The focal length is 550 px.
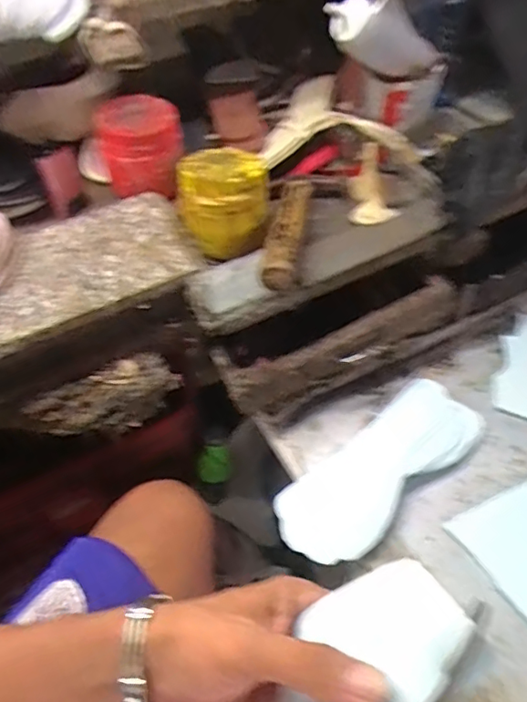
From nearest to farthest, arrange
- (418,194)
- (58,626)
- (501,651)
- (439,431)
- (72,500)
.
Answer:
(58,626) → (501,651) → (439,431) → (418,194) → (72,500)

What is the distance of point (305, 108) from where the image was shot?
30.44 inches

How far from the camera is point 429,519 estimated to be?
57.7cm

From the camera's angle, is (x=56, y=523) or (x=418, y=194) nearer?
(x=418, y=194)

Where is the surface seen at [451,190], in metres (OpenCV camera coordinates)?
(0.216, -0.184, 0.629)

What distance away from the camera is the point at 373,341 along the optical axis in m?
0.65

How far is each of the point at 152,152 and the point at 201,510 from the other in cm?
41.8

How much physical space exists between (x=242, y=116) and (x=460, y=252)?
0.38 metres

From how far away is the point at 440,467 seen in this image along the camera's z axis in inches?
23.73

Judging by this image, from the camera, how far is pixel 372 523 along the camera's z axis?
1.864 feet

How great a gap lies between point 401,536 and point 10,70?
0.74 metres

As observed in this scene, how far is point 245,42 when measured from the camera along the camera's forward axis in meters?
0.99

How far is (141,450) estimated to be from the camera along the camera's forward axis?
2.896 feet

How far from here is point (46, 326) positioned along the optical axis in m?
0.56

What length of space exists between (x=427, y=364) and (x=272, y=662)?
1.685ft

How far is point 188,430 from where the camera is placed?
89.2 centimetres

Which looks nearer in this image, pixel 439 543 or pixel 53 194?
pixel 439 543

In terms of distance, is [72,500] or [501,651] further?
[72,500]

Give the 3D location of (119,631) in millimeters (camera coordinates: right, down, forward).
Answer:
(-81, 157, 308)

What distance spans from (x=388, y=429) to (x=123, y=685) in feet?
1.33

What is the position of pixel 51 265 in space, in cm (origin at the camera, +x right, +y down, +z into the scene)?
(-23.6, -9.5, 61.0)

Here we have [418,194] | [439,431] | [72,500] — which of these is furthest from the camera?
[72,500]

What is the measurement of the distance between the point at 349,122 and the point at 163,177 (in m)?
0.25
